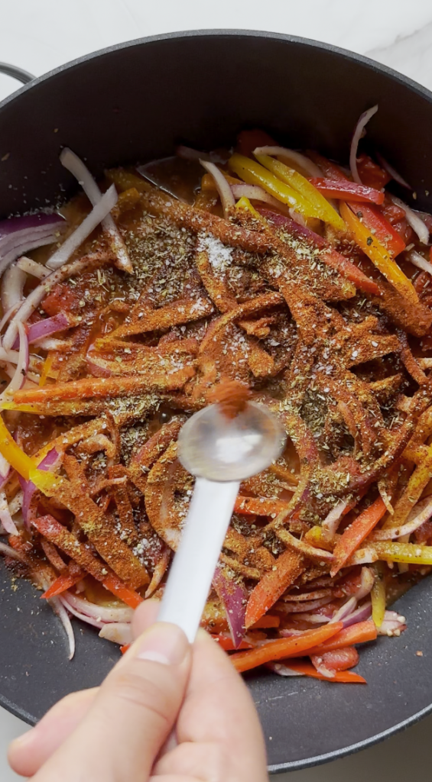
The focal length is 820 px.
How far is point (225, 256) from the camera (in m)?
0.349
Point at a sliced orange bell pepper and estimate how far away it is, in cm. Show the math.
Pixel: (284, 647)
Opposite edges: (233, 664), (342, 625)
Size in the image = √((342 - 233)² + (664 - 625)²) = 116 px
Actual size ≈ 4.7 cm
Distance from the camera = focal length × actual size / size in the image = 820 × 4.7 / 116 = 33.2 cm
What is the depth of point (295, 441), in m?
0.338
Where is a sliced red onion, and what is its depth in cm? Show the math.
Pixel: (95, 200)
Opposite edges: (66, 147), (131, 270)
Size in the image = √((131 - 66)² + (270 - 147)²) = 139 px
Actual size ≈ 6.1 cm
Distance from the camera = focal length × actual size / size in the image = 820 × 6.1 / 139 = 36.0 cm
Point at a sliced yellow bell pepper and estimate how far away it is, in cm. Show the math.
Pixel: (378, 255)
Opposite edges: (340, 201), (417, 303)
Size in the image = √((417 - 340)² + (303 - 201)²) = 128 px
Actual size ≈ 5.3 cm
Distance from the camera = focal length × actual size / size in the image = 820 × 5.3 / 128 = 34.0 cm
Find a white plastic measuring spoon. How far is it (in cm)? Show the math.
Pixel: (213, 498)
Opposite edges: (176, 622), (251, 402)
Size in the image = √((251 - 176)² + (622 - 402)²) = 232 px
Actual size ≈ 7.4 cm
Distance from the camera = focal length × actual size / size in the image = 820 × 7.4 / 232 = 26.2 cm
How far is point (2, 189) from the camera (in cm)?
34.8
